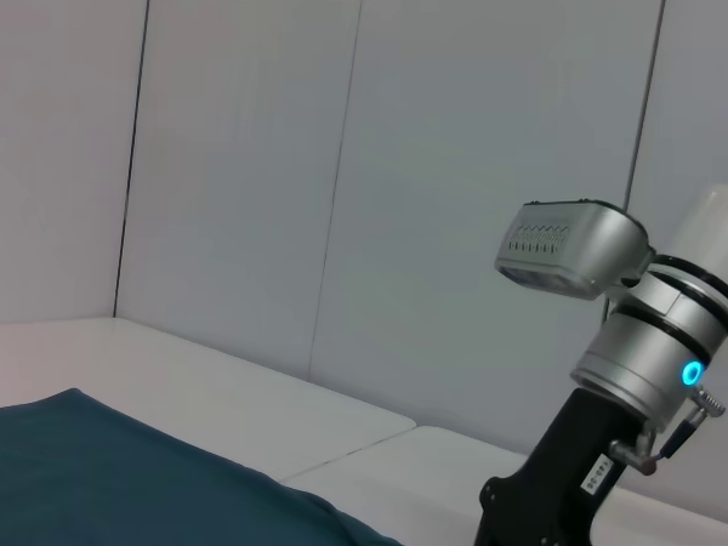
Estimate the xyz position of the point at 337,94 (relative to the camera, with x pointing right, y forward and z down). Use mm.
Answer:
(-34, 976, -236)

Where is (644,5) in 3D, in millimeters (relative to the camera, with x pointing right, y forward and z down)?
(297, 797, -284)

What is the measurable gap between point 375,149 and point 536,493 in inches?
23.42

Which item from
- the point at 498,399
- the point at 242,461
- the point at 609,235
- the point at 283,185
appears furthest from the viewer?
the point at 283,185

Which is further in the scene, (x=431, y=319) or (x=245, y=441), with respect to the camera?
(x=431, y=319)

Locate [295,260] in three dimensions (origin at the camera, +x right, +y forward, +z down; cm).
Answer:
(-9.4, 101.0, -1.8)

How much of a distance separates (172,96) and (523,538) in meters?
0.876

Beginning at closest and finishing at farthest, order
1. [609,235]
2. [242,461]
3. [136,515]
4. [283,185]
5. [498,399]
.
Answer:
[609,235], [136,515], [242,461], [498,399], [283,185]

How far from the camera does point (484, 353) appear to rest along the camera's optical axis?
0.885 m

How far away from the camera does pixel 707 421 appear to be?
30.23 inches

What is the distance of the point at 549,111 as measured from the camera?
33.31 inches

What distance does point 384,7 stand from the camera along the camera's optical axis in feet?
3.093

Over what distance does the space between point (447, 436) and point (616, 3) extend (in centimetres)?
51.6

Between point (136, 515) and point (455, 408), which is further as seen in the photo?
point (455, 408)

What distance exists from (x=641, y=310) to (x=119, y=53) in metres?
0.892

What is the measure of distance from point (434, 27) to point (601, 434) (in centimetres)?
62.1

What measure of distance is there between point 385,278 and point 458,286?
99 mm

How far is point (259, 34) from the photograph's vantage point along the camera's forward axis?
40.63 inches

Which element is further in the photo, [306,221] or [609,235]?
[306,221]

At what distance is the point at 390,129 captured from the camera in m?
0.940

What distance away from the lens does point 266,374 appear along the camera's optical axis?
3.250ft

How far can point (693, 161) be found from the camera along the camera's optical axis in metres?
0.774

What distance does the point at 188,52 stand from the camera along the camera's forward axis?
108.8 cm
